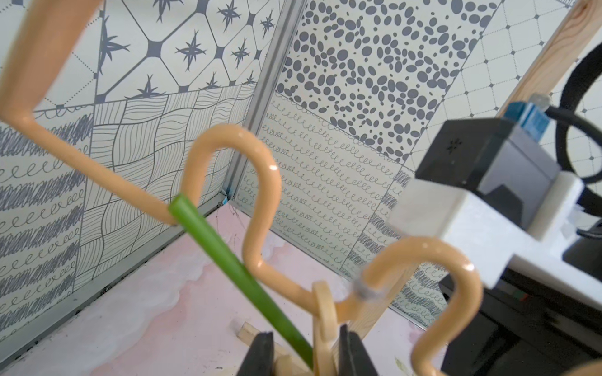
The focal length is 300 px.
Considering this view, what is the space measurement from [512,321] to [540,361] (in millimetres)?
16

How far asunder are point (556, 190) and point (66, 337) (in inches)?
19.48

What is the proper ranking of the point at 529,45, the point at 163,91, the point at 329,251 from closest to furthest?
the point at 163,91, the point at 529,45, the point at 329,251

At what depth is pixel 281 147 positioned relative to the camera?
0.720 meters

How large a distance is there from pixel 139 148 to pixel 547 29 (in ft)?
2.139

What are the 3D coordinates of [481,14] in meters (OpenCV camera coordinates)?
(0.309, -0.278, 0.506)

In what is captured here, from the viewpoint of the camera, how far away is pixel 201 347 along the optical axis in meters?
0.440

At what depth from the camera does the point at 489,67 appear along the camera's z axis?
52.7 cm

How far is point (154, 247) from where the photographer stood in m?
0.558

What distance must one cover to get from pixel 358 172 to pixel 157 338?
46.6 cm

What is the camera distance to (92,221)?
40.3 cm

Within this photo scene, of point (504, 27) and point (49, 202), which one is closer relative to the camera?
point (49, 202)

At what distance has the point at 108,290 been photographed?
0.468 m

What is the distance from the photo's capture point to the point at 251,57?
578 mm

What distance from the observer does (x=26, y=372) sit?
34.2cm

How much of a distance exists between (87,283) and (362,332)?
1.315 feet

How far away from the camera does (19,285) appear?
34.7cm

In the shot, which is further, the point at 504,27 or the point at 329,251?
the point at 329,251

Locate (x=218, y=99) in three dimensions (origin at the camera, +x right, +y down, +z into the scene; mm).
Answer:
(-146, -148, 540)

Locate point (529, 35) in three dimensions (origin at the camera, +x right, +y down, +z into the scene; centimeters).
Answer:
(38.0, -23.9, 49.3)

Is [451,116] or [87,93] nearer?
[87,93]

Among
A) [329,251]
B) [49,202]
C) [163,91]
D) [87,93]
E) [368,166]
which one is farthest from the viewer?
[329,251]

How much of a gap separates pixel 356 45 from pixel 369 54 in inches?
1.20
